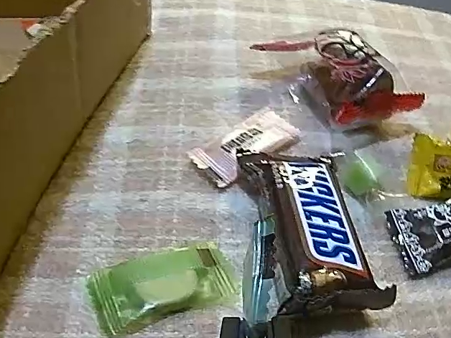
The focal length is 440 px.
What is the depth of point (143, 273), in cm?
14.0
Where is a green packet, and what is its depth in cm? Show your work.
Pixel: (138, 291)
Opposite edges: (94, 307), (230, 262)
Span in the image = √((230 - 94)² + (307 - 262)²) = 143 px
Physical span ≈ 4.8 cm
Distance from the camera = focal length × physical span / span in the image = 440 × 4.8 / 143 = 14.8 cm
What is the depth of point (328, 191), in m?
0.153
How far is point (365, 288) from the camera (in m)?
0.131
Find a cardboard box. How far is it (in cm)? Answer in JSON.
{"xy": [21, 139], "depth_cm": 13.1}
